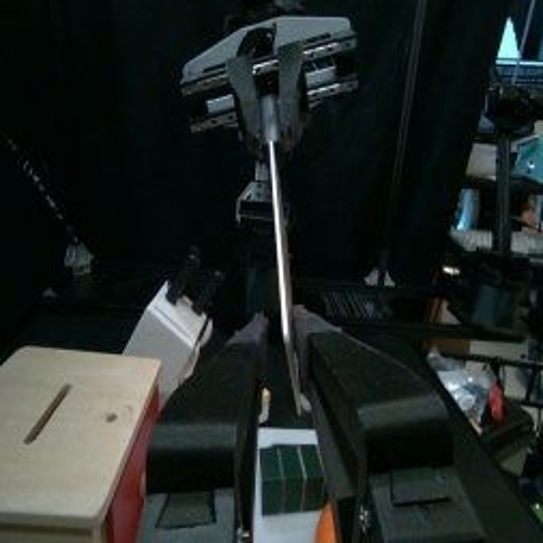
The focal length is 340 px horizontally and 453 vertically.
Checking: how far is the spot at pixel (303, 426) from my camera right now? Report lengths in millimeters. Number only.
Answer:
445
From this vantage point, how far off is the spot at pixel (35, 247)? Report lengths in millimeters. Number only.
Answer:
644
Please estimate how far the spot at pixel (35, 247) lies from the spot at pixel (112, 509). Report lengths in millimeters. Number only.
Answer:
548
